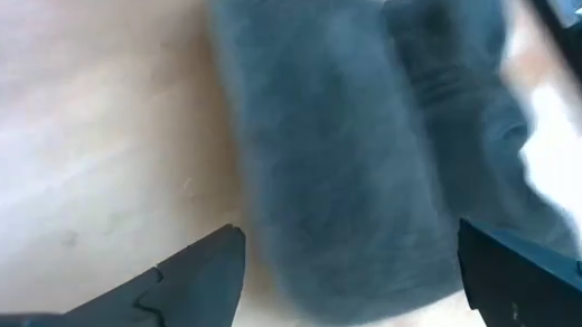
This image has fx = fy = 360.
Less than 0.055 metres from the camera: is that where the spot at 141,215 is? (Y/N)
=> N
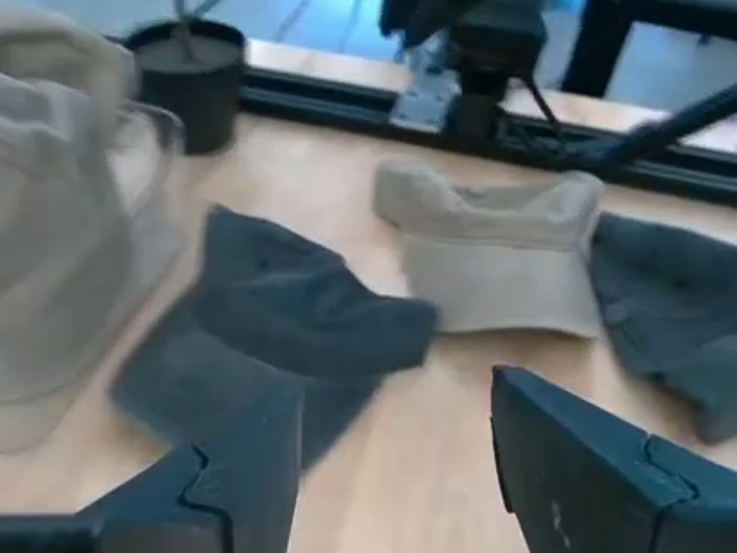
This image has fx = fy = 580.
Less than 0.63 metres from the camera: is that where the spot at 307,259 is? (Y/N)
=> Y
